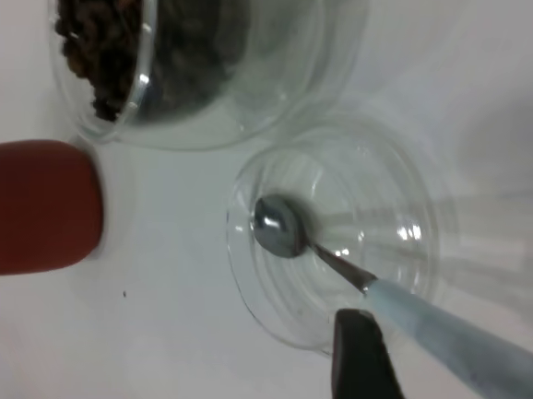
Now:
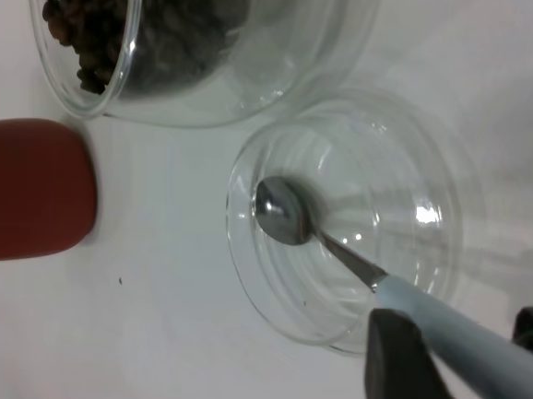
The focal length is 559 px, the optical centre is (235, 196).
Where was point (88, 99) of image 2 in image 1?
[102, 127]
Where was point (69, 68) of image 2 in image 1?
[84, 98]
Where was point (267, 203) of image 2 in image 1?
[265, 218]
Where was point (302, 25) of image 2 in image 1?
[295, 59]
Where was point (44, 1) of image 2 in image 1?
[63, 39]
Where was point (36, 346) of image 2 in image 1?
[42, 360]
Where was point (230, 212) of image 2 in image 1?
[230, 227]
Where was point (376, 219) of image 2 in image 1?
[361, 235]
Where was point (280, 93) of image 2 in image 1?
[276, 118]
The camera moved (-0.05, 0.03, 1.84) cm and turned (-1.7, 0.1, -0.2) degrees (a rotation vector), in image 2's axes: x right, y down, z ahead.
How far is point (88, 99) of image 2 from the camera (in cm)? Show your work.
Same point in image 1: (102, 127)
Lens distortion: small
Without the rotation = (102, 127) rotated by (1.7, -0.1, 0.2) degrees = (101, 110)
Shift in x = 101 - 88 = 13 px
Pixels from centre = 101 - 235 = -134 px
Depth = (focal length · move right - pixels from centre · move ahead) / shift = (559 · (-0.05) - (-134) · 1.84) / 13 = (-27.95 - (-246.56)) / 13 = 218.61 / 13 = 16.8 cm
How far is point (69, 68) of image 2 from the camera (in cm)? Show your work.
Same point in image 1: (84, 98)
Lens distortion: small
Without the rotation = (84, 98) rotated by (1.7, -0.1, 0.2) degrees = (82, 80)
Shift in x = 82 - 69 = 13 px
Pixels from centre = 82 - 235 = -153 px
Depth = (focal length · move right - pixels from centre · move ahead) / shift = (559 · (-0.05) - (-153) · 1.84) / 13 = (-27.95 - (-281.52)) / 13 = 253.57 / 13 = 19.5 cm
